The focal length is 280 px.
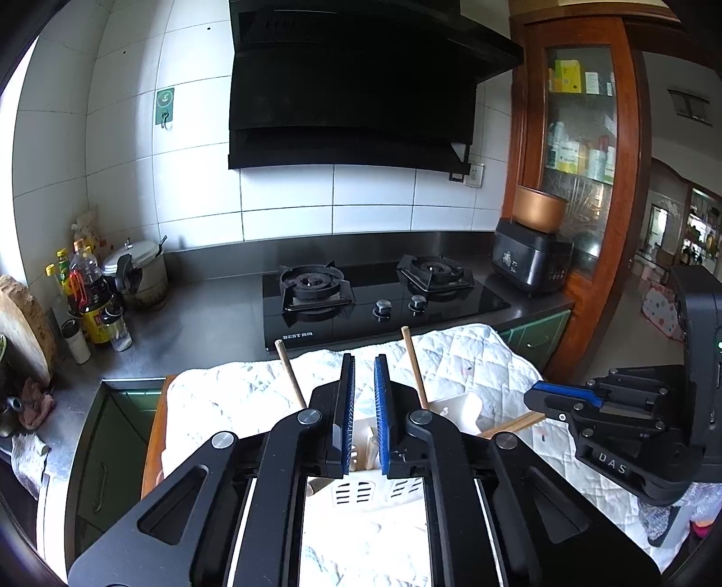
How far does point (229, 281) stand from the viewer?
0.896 metres

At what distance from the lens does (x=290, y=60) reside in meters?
0.612

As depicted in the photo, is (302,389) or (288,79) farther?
(288,79)

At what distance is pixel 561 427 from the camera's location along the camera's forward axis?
1.227ft

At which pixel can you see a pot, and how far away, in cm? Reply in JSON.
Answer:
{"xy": [139, 275], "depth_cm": 61.9}

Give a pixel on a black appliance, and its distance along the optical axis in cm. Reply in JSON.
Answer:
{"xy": [532, 261], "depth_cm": 85.8}

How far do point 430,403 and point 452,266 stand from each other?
2.455 feet

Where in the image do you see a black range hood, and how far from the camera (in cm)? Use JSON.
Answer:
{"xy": [351, 90], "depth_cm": 72.6}

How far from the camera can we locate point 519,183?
3.650ft

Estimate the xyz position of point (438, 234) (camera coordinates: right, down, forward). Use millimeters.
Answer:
(321, -249, 1158)

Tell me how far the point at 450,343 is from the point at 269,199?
0.745 m

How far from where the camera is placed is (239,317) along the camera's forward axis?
0.711m

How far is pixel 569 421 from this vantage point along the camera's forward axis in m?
0.129

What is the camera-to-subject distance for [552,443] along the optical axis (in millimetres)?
349

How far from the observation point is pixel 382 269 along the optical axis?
103.9 cm

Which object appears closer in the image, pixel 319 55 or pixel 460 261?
pixel 319 55

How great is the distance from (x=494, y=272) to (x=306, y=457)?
117.2 cm

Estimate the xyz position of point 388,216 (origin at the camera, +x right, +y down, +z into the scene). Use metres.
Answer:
(0.096, -0.300, 1.074)

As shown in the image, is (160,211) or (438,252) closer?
(160,211)

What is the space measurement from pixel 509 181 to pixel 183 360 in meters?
1.467

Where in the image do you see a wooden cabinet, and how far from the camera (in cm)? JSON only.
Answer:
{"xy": [582, 158], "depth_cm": 80.2}
